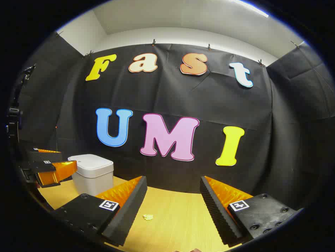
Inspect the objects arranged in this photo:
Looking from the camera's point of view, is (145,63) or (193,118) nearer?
(193,118)

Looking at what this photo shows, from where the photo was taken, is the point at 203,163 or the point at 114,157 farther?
the point at 114,157

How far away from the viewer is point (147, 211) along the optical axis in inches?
17.40

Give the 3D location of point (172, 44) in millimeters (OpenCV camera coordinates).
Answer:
(40, -846, 786)

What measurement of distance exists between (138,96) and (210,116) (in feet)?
1.68

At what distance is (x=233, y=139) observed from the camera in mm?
634

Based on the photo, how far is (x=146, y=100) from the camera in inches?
29.35

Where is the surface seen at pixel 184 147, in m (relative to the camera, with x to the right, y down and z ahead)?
(0.105, 0.154, 0.682)

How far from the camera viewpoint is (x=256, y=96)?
62.8cm

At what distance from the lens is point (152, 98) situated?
0.74m

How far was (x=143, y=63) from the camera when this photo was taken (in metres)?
0.78

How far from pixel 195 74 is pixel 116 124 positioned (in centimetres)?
69.2

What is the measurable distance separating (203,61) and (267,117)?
0.70m

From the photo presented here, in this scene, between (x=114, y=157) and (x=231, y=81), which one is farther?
(x=114, y=157)

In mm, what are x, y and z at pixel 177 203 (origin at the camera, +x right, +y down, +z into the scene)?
(60, 545, 552)

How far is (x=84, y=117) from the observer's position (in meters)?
0.80

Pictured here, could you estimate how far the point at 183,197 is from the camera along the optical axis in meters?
0.63

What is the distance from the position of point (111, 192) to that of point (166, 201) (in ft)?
2.20

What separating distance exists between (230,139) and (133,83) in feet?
2.65

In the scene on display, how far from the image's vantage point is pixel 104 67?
0.80 meters

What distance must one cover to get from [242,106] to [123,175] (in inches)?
41.84
